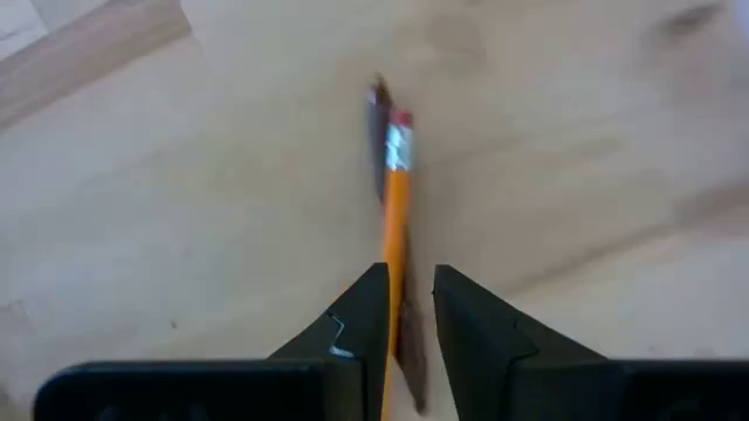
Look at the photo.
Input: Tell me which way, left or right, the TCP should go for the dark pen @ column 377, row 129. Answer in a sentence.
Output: With respect to the fingers, the dark pen @ column 377, row 129 is located on the left.
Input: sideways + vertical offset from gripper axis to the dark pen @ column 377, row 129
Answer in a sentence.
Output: The in-plane displacement from the gripper axis to the dark pen @ column 377, row 129 amounts to 0.4 inches left and 1.4 inches up.
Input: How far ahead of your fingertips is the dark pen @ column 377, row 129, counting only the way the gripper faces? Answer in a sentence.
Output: Along the tool axis, the dark pen @ column 377, row 129 sits beyond the tool tip by 2.2 inches.
